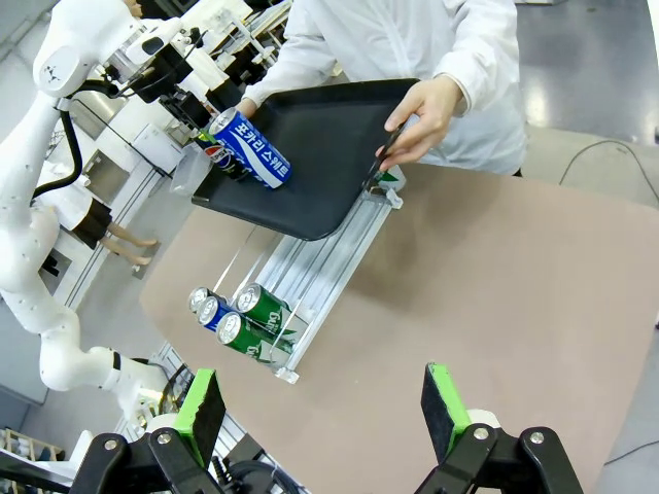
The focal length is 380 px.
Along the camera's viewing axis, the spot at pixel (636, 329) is 33.6 cm out.
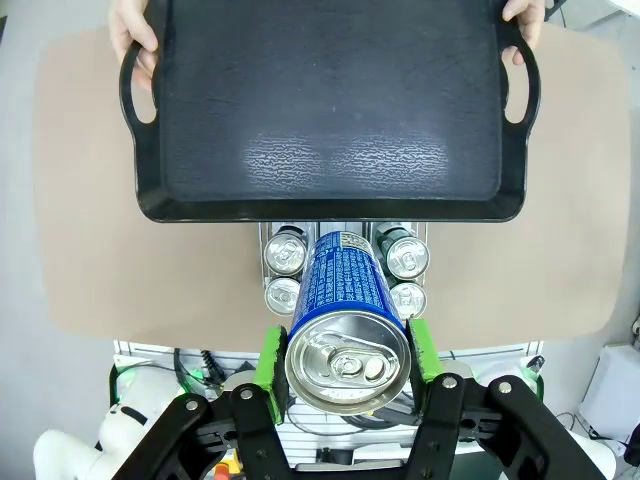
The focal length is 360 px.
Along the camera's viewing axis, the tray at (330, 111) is 33.1 cm out.
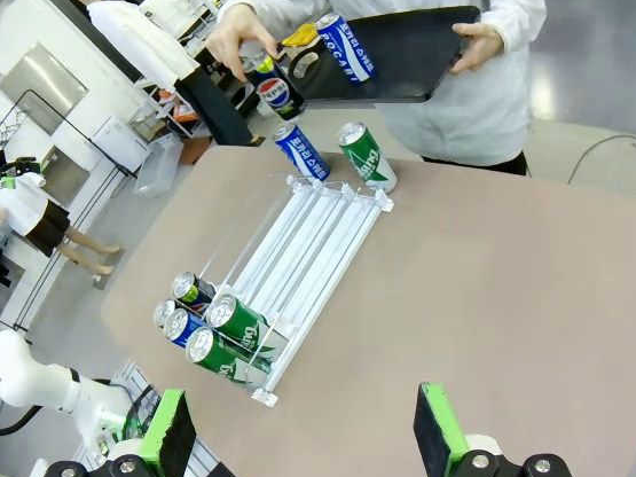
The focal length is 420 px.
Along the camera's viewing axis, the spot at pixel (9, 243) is 334.5 cm out.
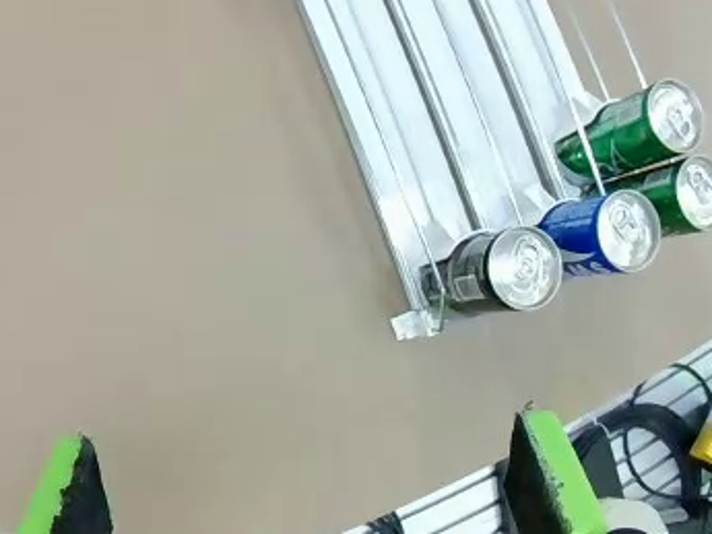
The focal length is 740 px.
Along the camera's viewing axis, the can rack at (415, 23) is 58.0 cm out.
